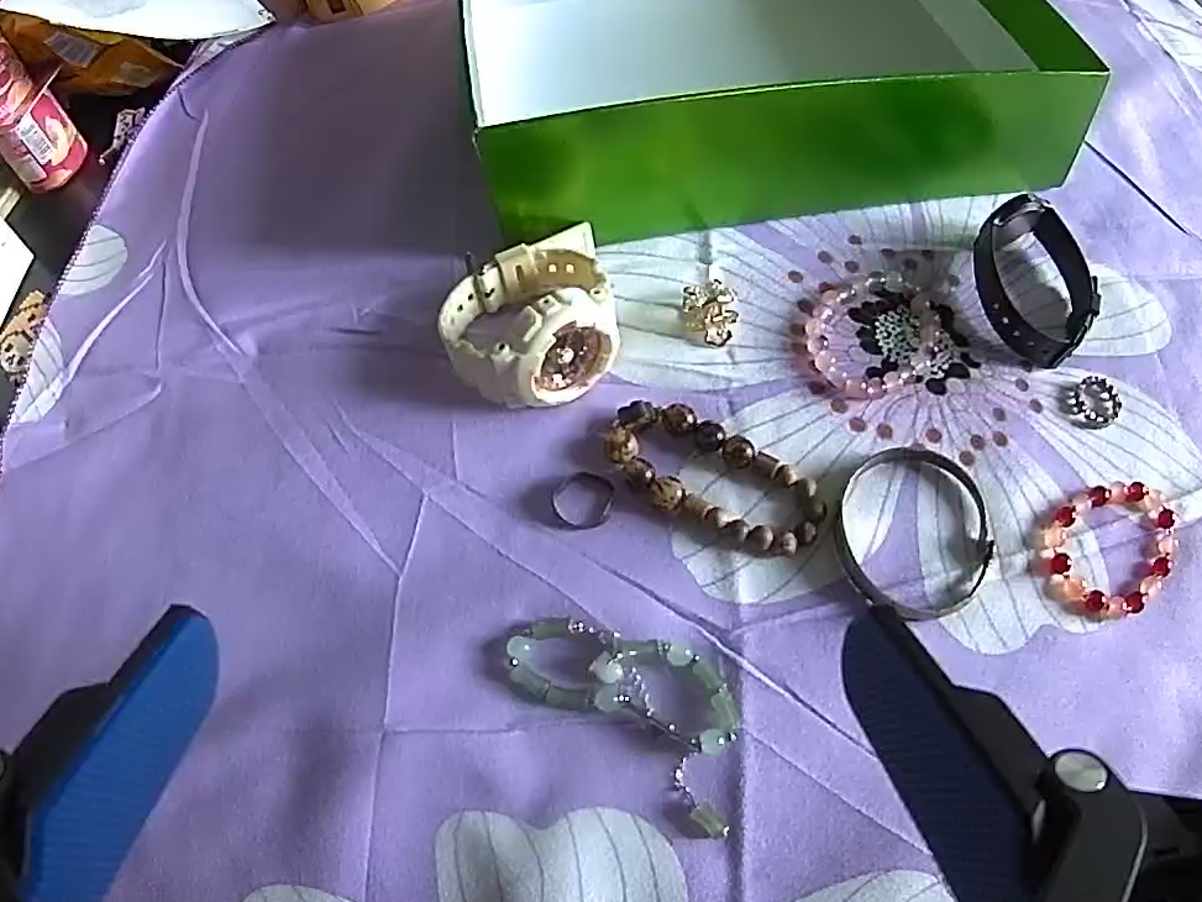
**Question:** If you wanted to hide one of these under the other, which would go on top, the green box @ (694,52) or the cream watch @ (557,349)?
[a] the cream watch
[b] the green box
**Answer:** b

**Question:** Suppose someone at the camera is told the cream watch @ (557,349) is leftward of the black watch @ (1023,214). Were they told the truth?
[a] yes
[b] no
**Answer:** a

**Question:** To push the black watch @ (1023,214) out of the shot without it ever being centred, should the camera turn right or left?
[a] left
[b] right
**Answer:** a

